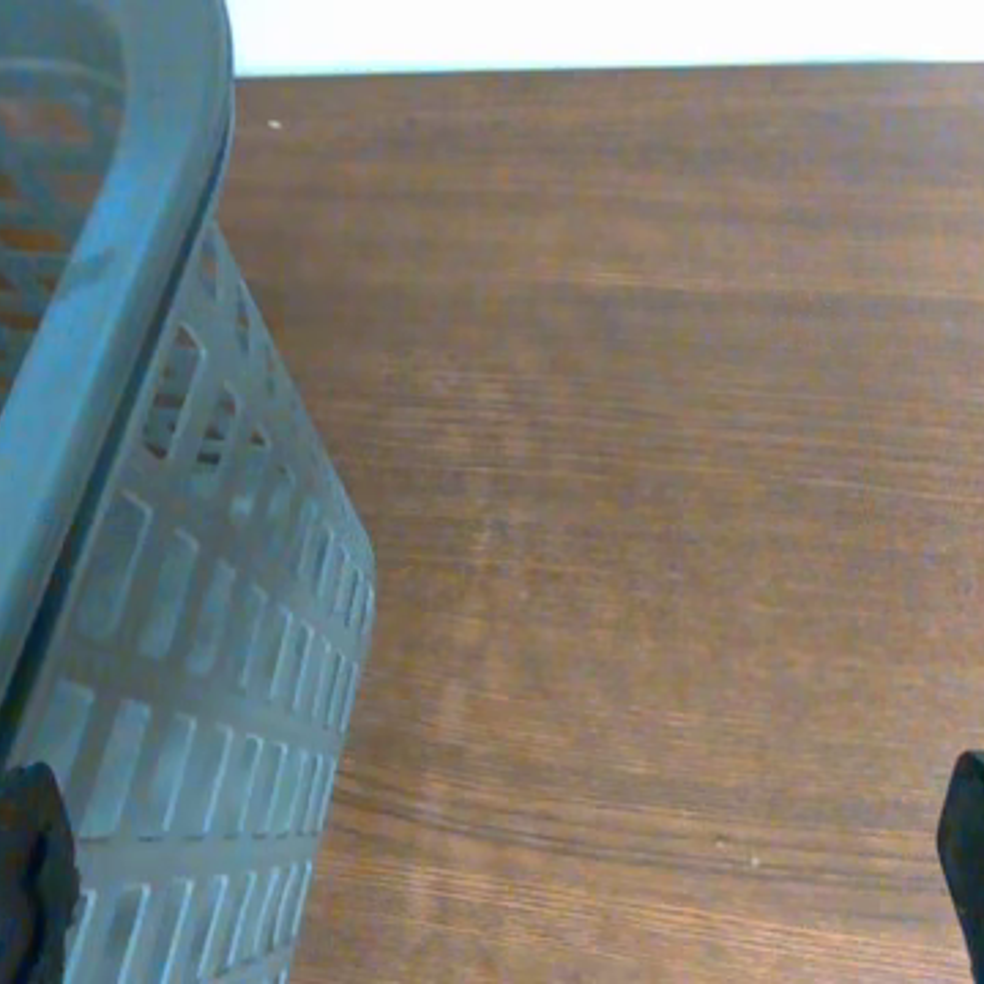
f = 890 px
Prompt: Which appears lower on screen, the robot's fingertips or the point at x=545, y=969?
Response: the point at x=545, y=969

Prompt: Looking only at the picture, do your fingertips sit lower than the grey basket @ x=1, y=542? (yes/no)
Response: yes

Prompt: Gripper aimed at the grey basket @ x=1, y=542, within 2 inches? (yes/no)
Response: no

